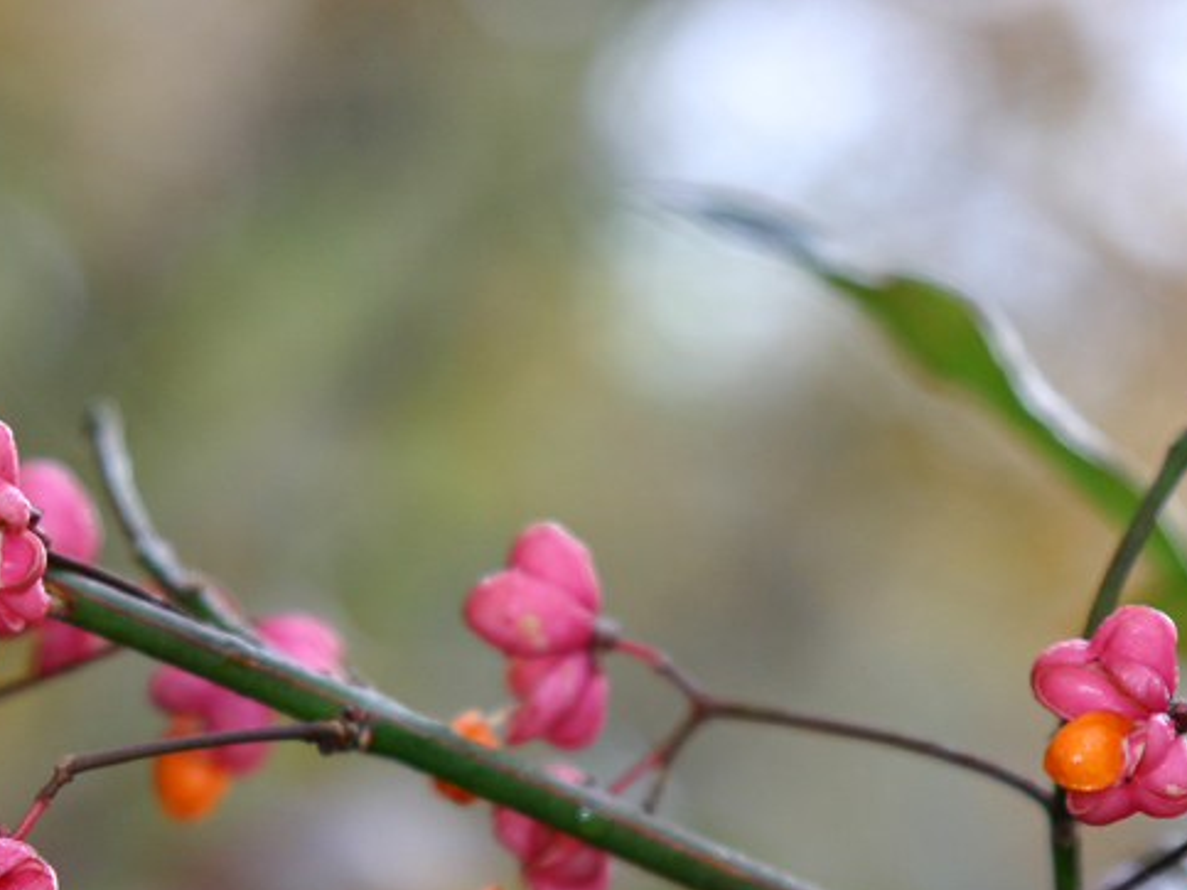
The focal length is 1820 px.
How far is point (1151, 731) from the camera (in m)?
0.108
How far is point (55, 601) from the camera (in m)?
0.112
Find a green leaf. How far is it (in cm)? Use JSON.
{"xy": [1013, 401], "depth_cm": 14.4}
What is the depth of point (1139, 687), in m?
0.109
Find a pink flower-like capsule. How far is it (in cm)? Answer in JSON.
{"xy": [546, 635], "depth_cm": 13.7}
